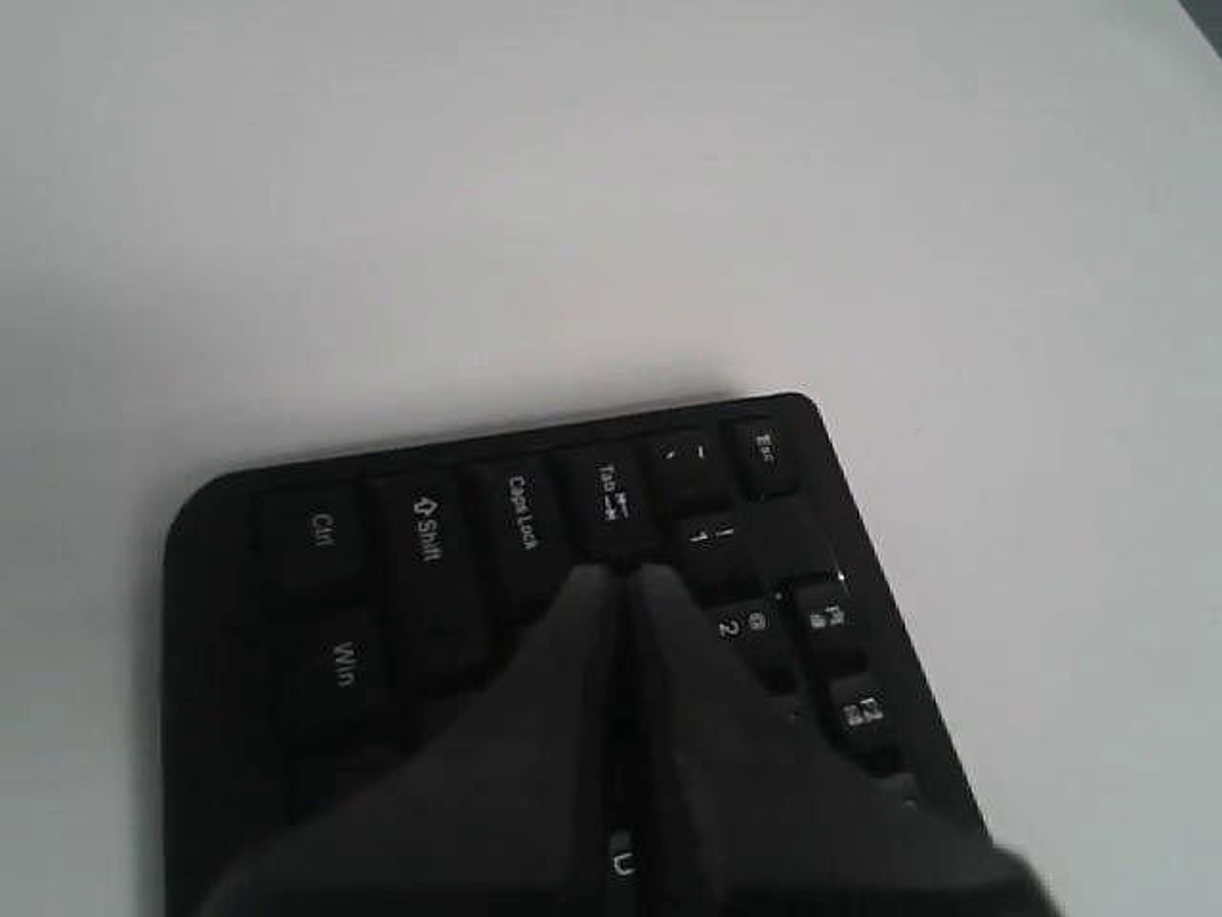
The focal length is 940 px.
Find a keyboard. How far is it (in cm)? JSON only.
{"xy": [350, 597], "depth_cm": 17.1}
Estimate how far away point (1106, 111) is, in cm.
34.3
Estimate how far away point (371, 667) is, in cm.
16.6
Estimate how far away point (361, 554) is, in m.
0.174
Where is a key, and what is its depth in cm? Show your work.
Position in the image: (440, 631)
Edge pixels: (408, 474), (451, 685)
Size in pixels = sqrt((451 - 408)**2 + (685 - 474)**2) = 215 px
Physical size ~ 4.1 cm
Depth = focal length * physical size / size in pixels = 940 * 4.1 / 215 = 17.9 cm
